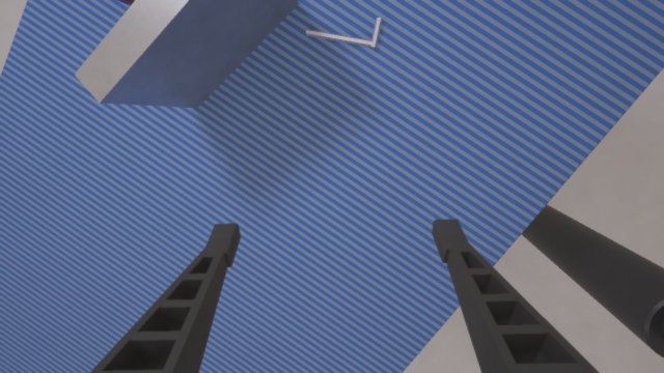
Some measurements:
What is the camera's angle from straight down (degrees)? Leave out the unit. 14
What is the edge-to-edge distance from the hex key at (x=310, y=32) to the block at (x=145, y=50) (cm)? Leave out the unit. 3
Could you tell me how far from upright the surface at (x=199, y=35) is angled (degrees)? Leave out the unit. 0
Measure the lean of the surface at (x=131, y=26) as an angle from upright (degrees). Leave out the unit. 90
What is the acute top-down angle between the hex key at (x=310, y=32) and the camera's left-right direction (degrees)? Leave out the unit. 11
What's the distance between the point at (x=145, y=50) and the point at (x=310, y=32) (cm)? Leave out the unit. 19
